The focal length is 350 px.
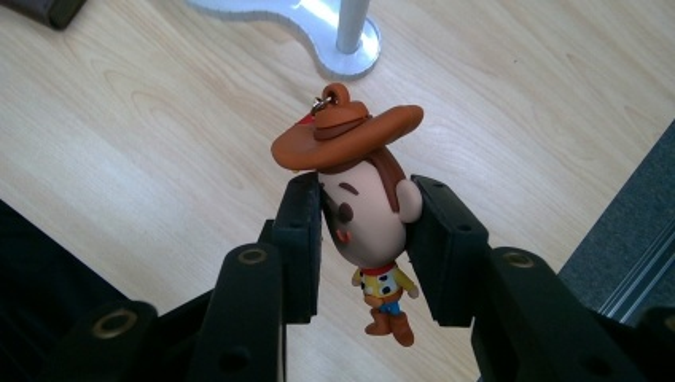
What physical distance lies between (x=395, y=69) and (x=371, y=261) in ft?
0.841

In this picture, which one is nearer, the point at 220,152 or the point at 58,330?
the point at 220,152

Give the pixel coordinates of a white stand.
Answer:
[335,26]

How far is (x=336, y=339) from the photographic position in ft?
1.006

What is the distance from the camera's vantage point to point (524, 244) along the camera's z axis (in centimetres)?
32.0

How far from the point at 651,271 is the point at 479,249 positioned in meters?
1.365

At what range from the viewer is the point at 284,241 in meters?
0.076

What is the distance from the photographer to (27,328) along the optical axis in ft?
1.059

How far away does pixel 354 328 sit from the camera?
308 mm

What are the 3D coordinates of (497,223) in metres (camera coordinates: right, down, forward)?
(0.148, 0.030, 0.319)

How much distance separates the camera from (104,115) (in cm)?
29.8

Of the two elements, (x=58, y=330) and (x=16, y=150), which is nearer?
(x=16, y=150)

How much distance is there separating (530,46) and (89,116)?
0.404 meters

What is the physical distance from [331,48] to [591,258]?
112.4 cm

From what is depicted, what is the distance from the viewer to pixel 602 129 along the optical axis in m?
0.327

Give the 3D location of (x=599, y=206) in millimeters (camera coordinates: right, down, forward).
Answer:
(250, 15, 328)

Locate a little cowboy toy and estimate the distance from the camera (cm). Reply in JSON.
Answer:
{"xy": [366, 209], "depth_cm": 9.6}

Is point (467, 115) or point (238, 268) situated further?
point (467, 115)

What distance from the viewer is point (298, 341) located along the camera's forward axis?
0.305 meters
